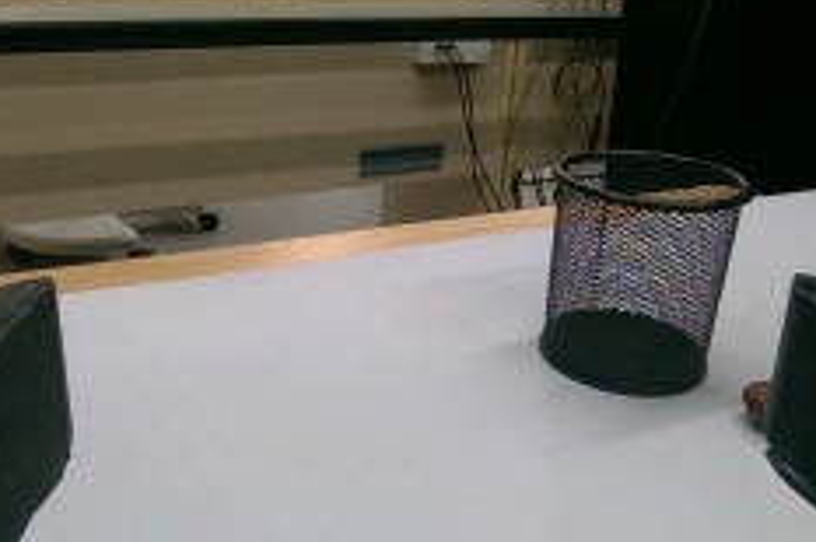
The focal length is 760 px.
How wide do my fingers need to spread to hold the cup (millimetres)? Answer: Around 76 millimetres, I'd say.
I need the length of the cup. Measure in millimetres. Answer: Somewhere around 125 millimetres.
